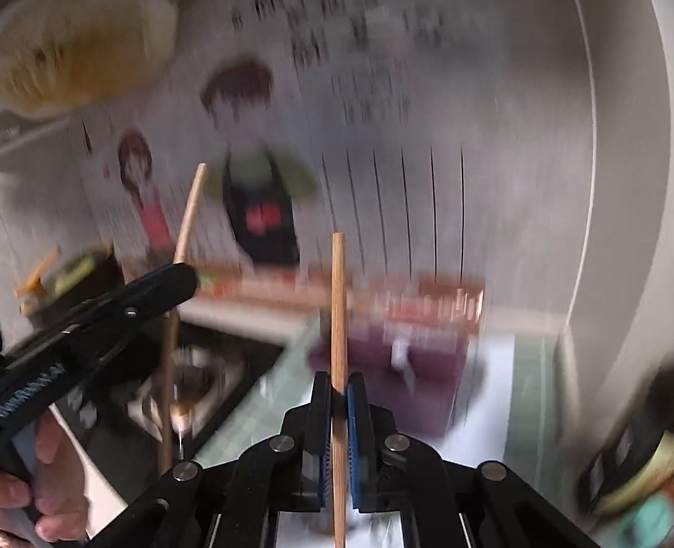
How far from the camera would you say the green tiled counter at (259, 408) is? Depth: 17.3 inches.
In this photo, does the stove burner at (198, 377) lie less than 30 inches from the point the shot was taken from? yes
Estimate the camera's range to the point at (433, 110). 14.1 inches.
Pick the farther one: the point at (302, 355) or the point at (598, 282). That's the point at (302, 355).
Is the point at (352, 34) less than 8 inches from the camera? no
I want to know how far the point at (236, 99) is from the camera. I'd estimate 18.2 inches.
Please estimate how far the green tiled counter at (259, 408) lies from the stove burner at (198, 377). Just about 5.1 inches.
Is the point at (151, 103) set back farther from the camera than the point at (436, 425)? yes
